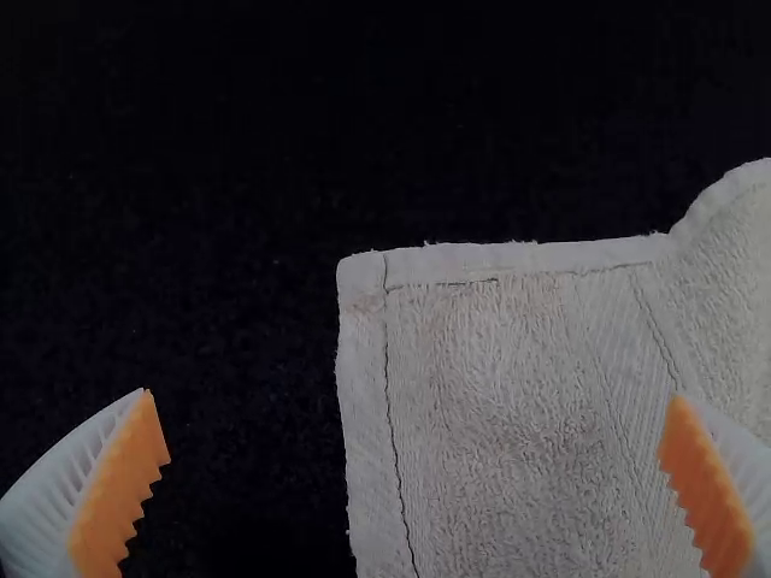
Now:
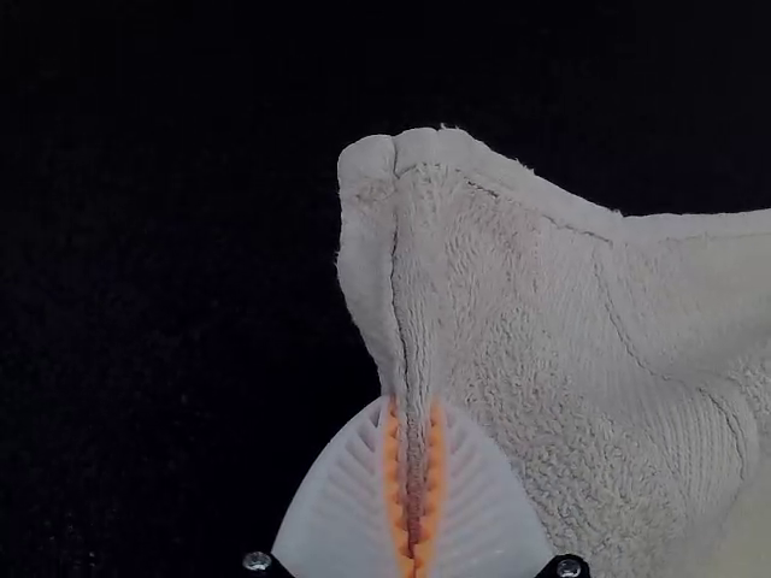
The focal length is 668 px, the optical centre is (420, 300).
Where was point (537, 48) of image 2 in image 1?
[660, 140]
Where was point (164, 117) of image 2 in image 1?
[153, 273]
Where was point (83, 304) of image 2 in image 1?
hidden
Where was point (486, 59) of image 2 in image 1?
[593, 163]
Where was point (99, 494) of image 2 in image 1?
out of view
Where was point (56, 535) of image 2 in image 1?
out of view
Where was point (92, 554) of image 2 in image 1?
out of view
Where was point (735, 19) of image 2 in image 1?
out of view
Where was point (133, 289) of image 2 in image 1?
hidden
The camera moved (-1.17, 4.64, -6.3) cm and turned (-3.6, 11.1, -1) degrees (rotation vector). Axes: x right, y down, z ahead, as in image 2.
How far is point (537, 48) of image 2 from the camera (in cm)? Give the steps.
Match in image 1: (660, 140)
Lens distortion: too large to triangulate
Depth ≈ 26.4 cm
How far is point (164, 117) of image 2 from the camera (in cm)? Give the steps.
Match in image 1: (153, 273)
Lens distortion: too large to triangulate
Depth ≈ 21.2 cm
